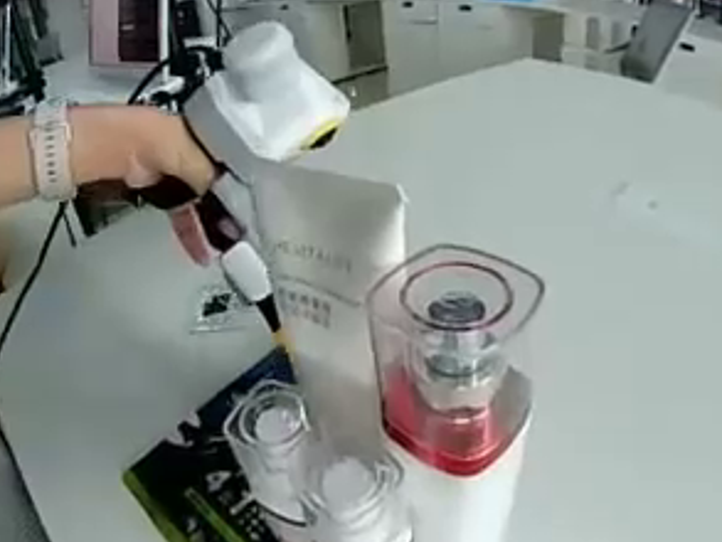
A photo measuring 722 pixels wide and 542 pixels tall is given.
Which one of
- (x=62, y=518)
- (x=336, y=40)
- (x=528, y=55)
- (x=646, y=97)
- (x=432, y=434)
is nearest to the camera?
(x=432, y=434)

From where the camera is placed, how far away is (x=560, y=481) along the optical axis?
244 millimetres

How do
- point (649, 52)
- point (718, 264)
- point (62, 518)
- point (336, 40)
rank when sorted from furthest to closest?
point (336, 40) > point (649, 52) > point (718, 264) > point (62, 518)

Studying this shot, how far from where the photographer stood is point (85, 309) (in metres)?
0.439

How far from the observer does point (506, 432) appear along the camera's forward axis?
134mm

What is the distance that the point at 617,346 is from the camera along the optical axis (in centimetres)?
32.2

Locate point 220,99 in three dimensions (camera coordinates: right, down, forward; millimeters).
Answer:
(-75, -94, 264)

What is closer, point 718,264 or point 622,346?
point 622,346

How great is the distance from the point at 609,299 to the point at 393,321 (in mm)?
294

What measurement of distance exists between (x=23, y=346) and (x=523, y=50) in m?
2.810

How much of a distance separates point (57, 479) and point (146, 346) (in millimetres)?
129

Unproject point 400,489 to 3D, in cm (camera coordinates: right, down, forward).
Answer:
(1.1, 6.1, 13.7)

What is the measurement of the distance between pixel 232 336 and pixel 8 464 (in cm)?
20.1

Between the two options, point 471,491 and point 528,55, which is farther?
point 528,55

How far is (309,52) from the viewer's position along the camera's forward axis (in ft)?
11.358

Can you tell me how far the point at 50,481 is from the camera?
27.8cm

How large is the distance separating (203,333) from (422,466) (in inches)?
11.16

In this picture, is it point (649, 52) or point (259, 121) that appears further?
point (649, 52)

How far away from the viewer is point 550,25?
8.601ft

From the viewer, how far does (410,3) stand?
273.6 centimetres

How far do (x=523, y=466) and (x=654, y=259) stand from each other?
25.2cm

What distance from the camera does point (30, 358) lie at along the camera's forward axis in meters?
0.389

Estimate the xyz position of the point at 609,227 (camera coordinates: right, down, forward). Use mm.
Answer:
(232, -47, 450)
